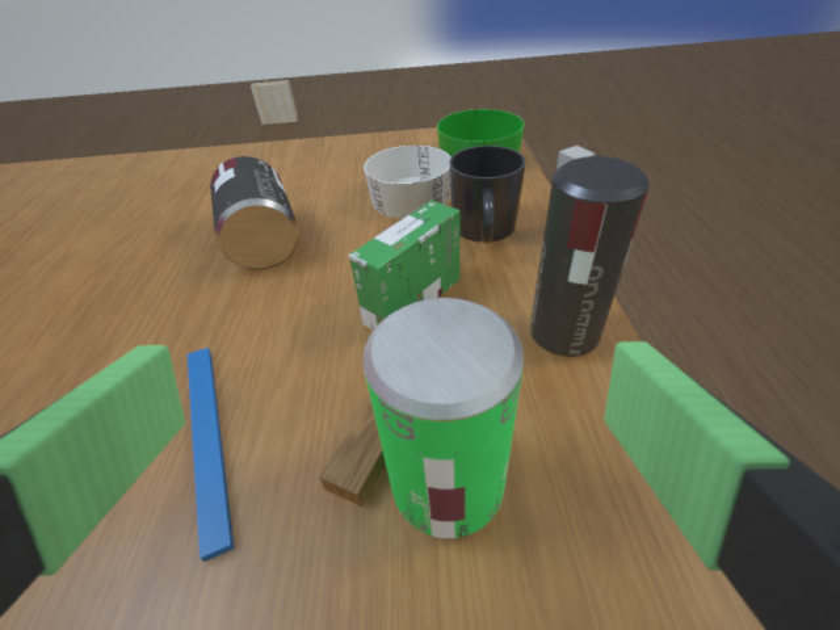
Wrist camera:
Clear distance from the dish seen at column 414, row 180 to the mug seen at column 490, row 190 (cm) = 2.0
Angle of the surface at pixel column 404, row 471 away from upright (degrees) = 0
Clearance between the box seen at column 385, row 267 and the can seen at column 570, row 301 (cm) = 7.9
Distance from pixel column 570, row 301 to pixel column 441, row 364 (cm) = 15.0
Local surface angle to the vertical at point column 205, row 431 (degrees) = 90
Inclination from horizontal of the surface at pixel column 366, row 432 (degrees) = 0
